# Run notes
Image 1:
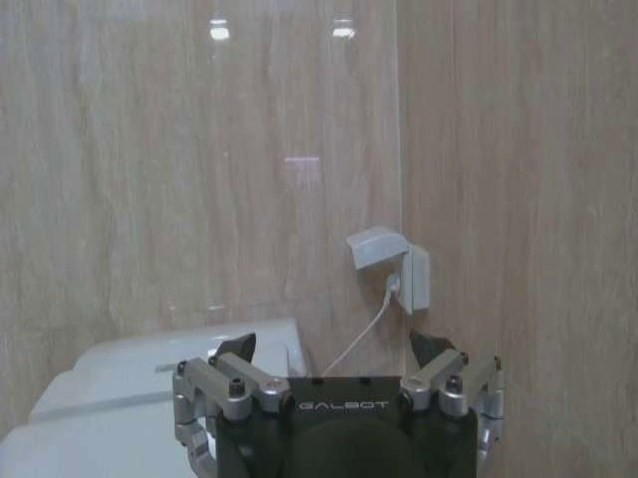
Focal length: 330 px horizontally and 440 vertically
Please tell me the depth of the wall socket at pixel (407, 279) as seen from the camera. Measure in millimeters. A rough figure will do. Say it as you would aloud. six hundred fifty-four millimetres
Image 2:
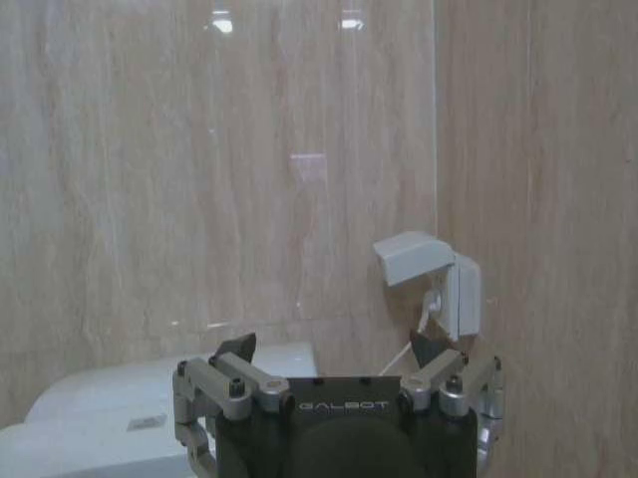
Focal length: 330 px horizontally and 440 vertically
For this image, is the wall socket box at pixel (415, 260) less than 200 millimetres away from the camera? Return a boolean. false
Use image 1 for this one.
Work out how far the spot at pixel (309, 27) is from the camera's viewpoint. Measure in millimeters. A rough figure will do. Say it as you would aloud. seven hundred twenty millimetres
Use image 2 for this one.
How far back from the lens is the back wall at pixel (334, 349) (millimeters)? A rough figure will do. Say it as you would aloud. six hundred eight millimetres
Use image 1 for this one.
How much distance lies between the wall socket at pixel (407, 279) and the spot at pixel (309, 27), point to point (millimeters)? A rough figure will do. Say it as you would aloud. four hundred seventy millimetres
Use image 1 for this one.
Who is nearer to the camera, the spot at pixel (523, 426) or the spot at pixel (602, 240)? the spot at pixel (602, 240)
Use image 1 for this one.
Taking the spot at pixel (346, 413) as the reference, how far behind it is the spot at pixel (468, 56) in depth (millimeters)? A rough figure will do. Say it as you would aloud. three hundred sixty-eight millimetres
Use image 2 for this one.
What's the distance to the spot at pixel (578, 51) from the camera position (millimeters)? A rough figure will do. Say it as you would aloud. three hundred thirty millimetres
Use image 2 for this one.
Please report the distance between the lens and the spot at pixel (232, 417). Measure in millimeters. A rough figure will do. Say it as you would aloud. one hundred twenty millimetres
